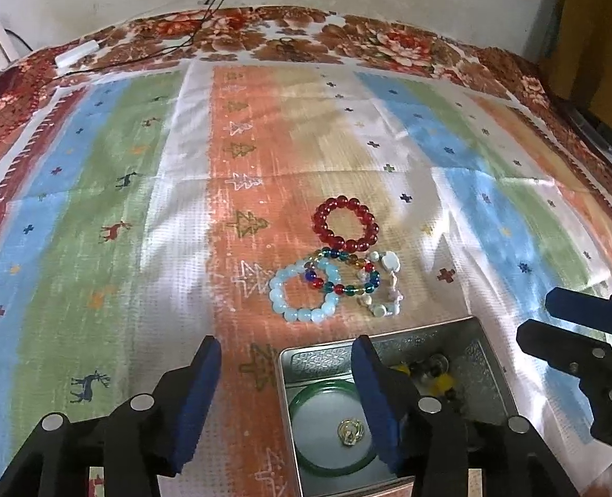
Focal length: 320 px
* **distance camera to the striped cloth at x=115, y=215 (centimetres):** 30
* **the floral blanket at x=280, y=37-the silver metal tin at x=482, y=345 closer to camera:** silver metal tin
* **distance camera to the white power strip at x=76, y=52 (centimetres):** 62
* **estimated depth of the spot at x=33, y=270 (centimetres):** 24
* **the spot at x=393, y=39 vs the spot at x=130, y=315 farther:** spot at x=393, y=39
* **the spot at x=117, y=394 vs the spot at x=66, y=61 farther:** spot at x=66, y=61
